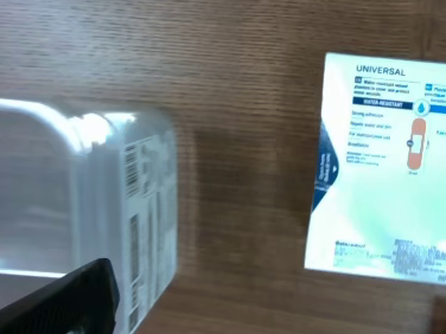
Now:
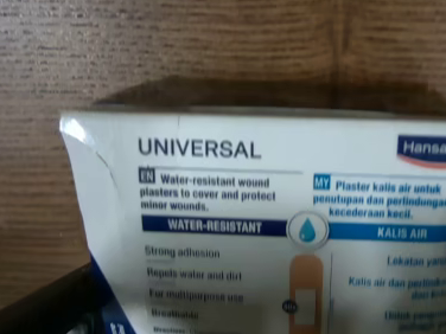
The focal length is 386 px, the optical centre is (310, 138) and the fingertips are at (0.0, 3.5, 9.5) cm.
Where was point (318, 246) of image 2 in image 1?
[425, 115]
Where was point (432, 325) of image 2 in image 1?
out of view
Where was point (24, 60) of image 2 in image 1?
[269, 44]
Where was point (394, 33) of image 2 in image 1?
out of view
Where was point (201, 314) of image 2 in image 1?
[370, 145]
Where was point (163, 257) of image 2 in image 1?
[358, 116]
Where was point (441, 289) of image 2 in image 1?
out of view
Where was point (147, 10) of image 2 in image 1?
[334, 24]
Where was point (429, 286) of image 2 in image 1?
out of view
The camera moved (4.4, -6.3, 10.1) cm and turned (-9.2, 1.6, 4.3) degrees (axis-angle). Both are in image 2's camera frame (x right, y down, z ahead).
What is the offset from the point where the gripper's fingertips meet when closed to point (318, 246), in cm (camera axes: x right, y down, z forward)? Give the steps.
Match in image 1: (425, 115)
Lens distortion: small
Without the rotation = (425, 115) rotated by (9.2, -1.6, -4.3) degrees = (412, 44)
Shift in y = 44 - 246 = -202 px
Pixels from centre = 44 - 138 = -94 px
Depth = (focal length * move down - pixels from centre * move ahead) / shift = (386 * (-6.3) - (-94) * 10.1) / (-202) = (-2431.8 - (-949.4)) / (-202) = -1482.4 / (-202) = 7.3 cm
Right of the camera = (x - centre x) * depth / focal length = (318 - 310) * 7.3 / 386 = 0.2 cm
Down from the camera = (y - centre y) * depth / focal length = (246 - 138) * 7.3 / 386 = 2.0 cm
From the fingertips = (right, down, depth) - fingertips = (0.2, 2.0, 7.3) - (0.0, 3.5, 9.5) = (0.2, -1.5, -2.2) cm
If I closed now, would that point be between the fingertips? no
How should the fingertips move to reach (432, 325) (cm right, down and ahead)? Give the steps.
Match in image 1: out of view, so can't triangulate
Estimated depth: about 7.9 cm
Right of the camera = (x - centre x) * depth / focal length = (432 - 310) * 7.9 / 386 = 2.5 cm
Down from the camera = (y - centre y) * depth / focal length = (325 - 138) * 7.9 / 386 = 3.8 cm
From the fingertips = (right, down, depth) - fingertips = (2.5, 3.8, 7.9) - (0.0, 3.5, 9.5) = (2.5, 0.3, -1.6) cm
If I closed now, would that point be between the fingertips? maybe
